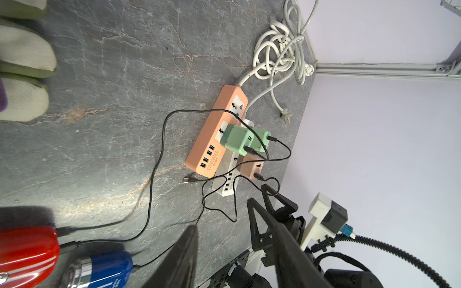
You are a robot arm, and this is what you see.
Can you estimate how wide the pale green cube-shaped adapter at (237, 138) actually is? [inches]

about 2.0 inches

Need the farther of the pale green cube-shaped adapter at (237, 138) and the white strip at (40, 263) from the camera.

the pale green cube-shaped adapter

Distance between the white strip at (40, 263) and the pale green cube-shaped adapter at (237, 138) please
[inches]

about 9.6 inches

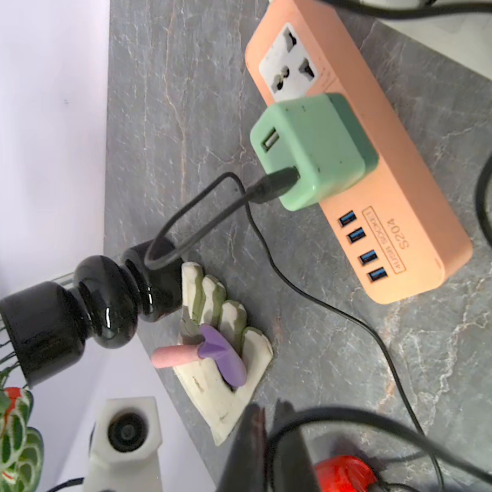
Can you estimate how wide the plug at (310, 137) actually is? [inches]

about 1.9 inches

